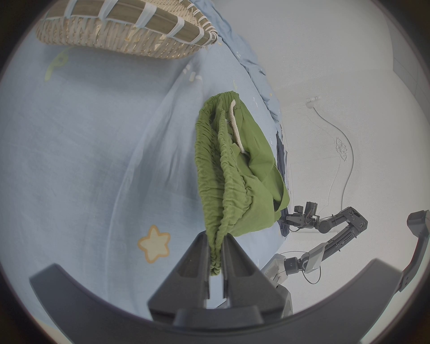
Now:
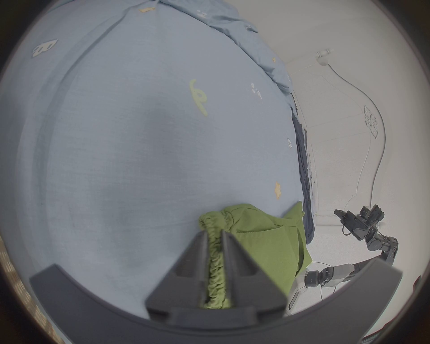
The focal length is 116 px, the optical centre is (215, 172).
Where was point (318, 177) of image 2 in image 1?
[293, 189]
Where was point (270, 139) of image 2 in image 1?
[258, 123]
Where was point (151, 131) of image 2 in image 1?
[225, 82]
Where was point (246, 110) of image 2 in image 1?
[249, 103]
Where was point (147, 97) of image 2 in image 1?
[225, 75]
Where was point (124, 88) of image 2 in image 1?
[220, 69]
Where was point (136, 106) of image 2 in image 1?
[223, 75]
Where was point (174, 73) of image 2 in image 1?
[230, 75]
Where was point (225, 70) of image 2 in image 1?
[243, 85]
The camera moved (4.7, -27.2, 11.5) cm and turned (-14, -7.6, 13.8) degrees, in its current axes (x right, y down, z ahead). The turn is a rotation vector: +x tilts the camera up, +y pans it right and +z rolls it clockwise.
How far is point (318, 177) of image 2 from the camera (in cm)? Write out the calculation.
Match in image 1: (293, 189)
Lens distortion: too large to triangulate
Estimated depth ≈ 66.9 cm
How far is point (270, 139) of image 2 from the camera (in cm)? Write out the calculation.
Match in image 1: (258, 123)
Lens distortion: too large to triangulate
Estimated depth ≈ 24.2 cm
